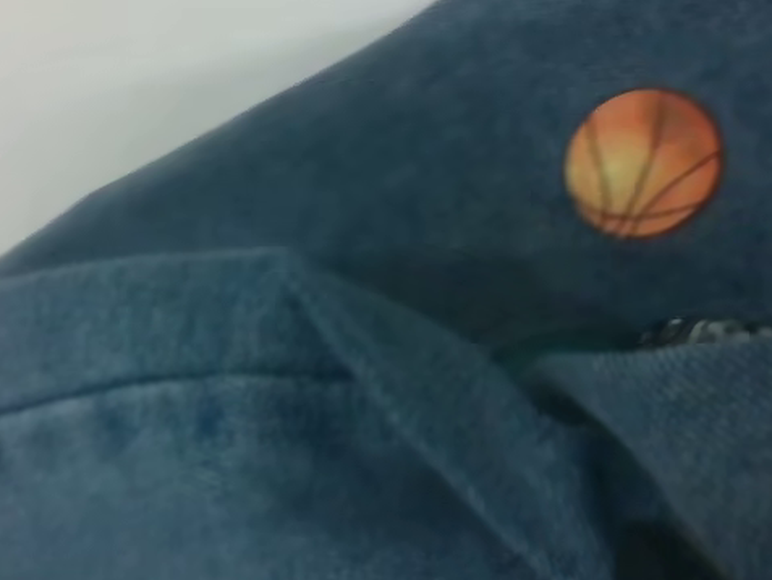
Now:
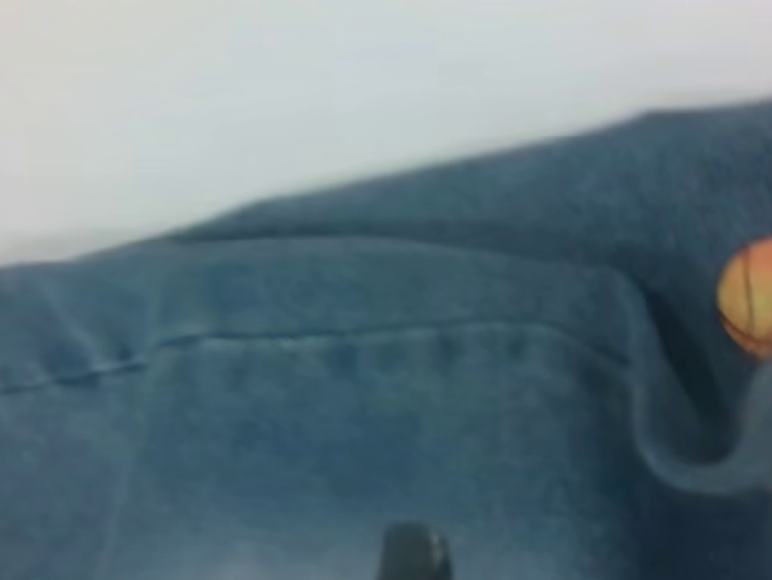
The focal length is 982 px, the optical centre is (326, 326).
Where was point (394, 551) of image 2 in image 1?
on the gripper
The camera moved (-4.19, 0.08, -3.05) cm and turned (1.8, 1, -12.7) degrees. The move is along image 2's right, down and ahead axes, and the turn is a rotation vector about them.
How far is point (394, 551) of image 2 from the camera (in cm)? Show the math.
Match in image 1: it moves with the camera, so can't triangulate
Depth ≈ 11.5 cm
